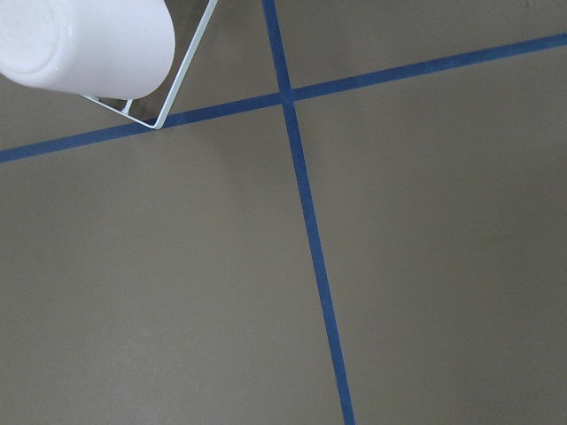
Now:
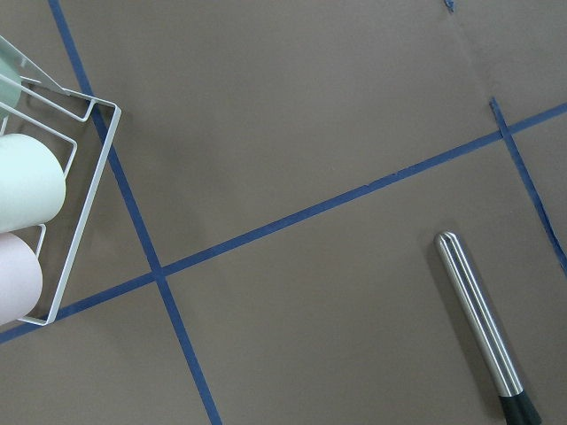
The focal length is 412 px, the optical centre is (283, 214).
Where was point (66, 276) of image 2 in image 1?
[182, 77]
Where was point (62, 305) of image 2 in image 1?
[172, 112]
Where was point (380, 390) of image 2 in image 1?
[511, 283]
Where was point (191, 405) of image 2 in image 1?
[297, 251]
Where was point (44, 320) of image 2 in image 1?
[151, 124]
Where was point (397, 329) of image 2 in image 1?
[551, 220]
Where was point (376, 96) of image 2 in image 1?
out of view
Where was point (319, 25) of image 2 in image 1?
out of view
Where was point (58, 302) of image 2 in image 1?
[168, 106]
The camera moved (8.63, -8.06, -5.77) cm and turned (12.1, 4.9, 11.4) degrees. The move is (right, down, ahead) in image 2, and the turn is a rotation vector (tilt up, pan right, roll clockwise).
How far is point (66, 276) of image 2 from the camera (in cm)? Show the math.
Same point in image 1: (182, 77)
Lens distortion: small
With the camera's turn undone = (182, 77) rotated by (-12.1, -4.9, -11.4) degrees = (132, 191)
Shift in y = 191 − 276 = -85 px
Pixels from centre = 191 − 214 = -23 px
Depth = (focal length × move down − pixels from centre × move ahead) / shift = (412 × (-8.06) − (-23) × (-5.77)) / (-85) = (-3320.72 − 132.71) / (-85) = -3453.43 / (-85) = 40.6 cm
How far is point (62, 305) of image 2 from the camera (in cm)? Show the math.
Same point in image 1: (172, 112)
Lens distortion: small
With the camera's turn undone = (172, 112) rotated by (-12.1, -4.9, -11.4) degrees = (127, 226)
Shift in y = 226 − 305 = -79 px
Pixels from centre = 226 − 214 = 12 px
Depth = (focal length × move down − pixels from centre × move ahead) / shift = (412 × (-8.06) − 12 × (-5.77)) / (-79) = (-3320.72 − (-69.24)) / (-79) = -3251.48 / (-79) = 41.2 cm
